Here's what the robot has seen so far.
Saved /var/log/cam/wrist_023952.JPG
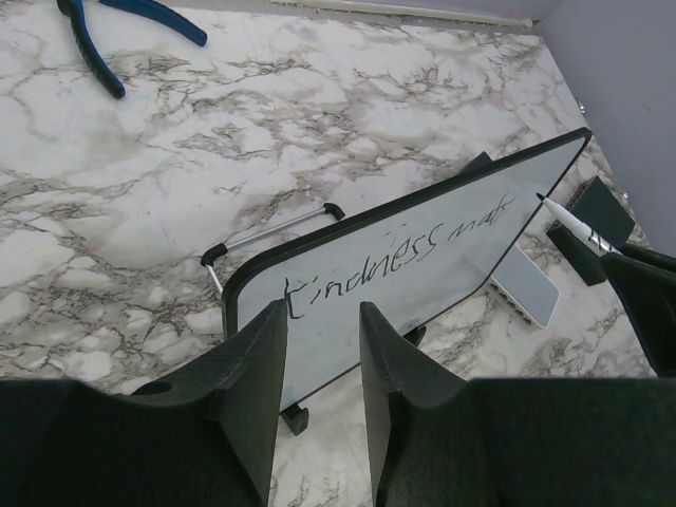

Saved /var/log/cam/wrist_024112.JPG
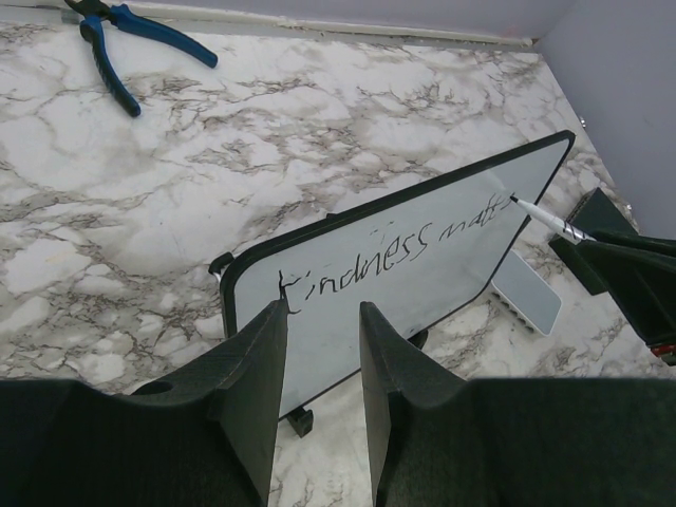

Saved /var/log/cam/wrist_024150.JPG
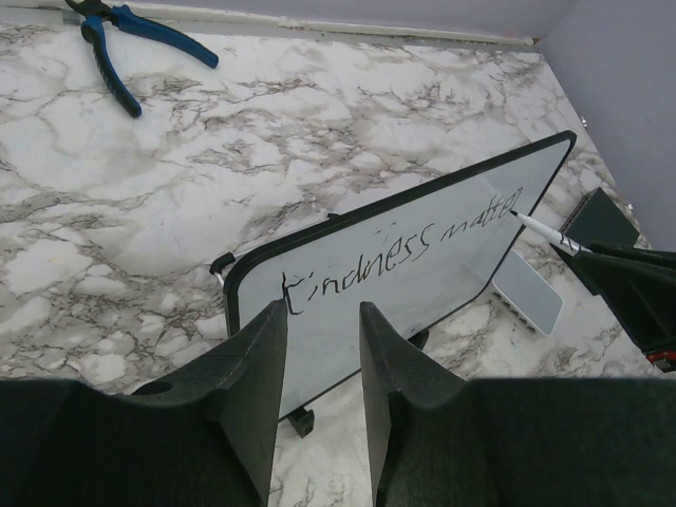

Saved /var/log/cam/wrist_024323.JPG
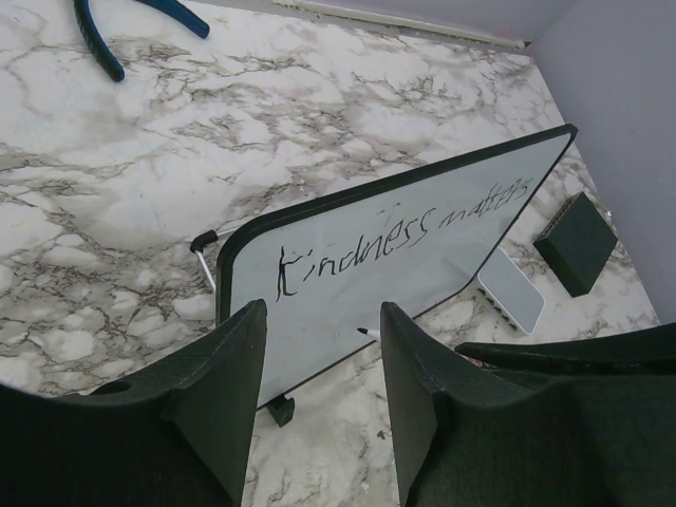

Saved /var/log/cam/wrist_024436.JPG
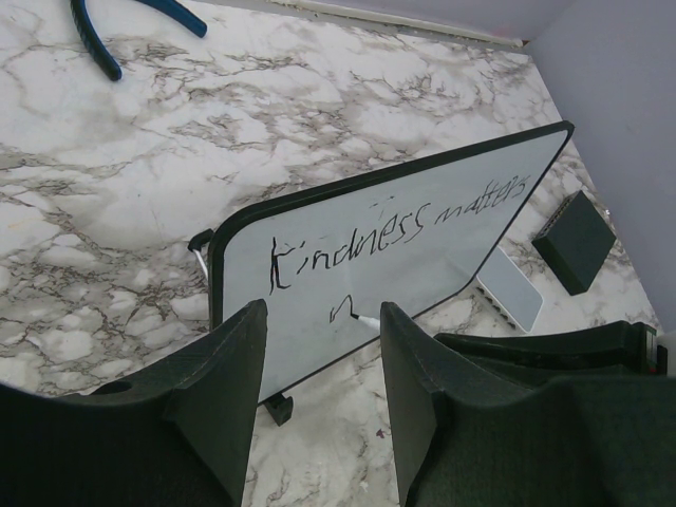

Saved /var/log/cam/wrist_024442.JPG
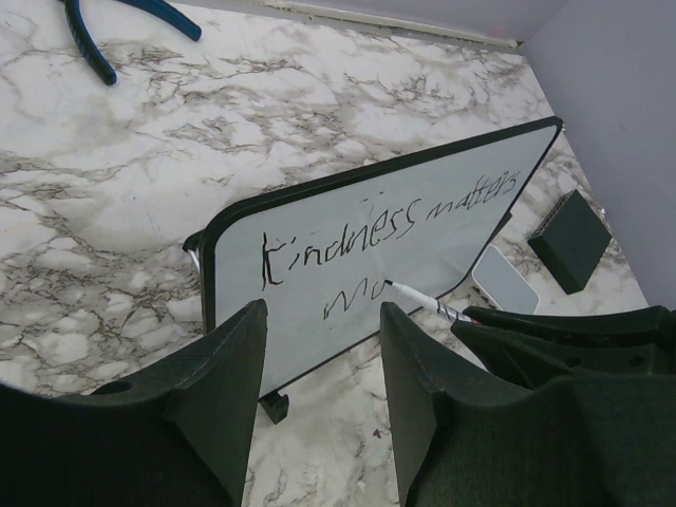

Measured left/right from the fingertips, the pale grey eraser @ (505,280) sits 211 mm to the right.
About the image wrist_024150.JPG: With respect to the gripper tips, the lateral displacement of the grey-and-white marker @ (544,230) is 172 mm to the right.
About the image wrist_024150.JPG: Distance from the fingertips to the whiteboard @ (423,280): 189 mm.
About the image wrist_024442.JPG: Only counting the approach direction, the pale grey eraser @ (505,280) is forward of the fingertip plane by 227 mm.
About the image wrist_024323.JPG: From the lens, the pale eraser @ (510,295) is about 503 mm away.
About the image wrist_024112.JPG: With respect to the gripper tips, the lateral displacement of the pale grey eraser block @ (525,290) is 233 mm to the right.
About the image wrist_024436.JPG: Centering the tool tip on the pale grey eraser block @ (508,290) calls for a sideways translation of 211 mm to the right.
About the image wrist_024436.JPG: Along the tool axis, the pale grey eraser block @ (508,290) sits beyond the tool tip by 212 mm.
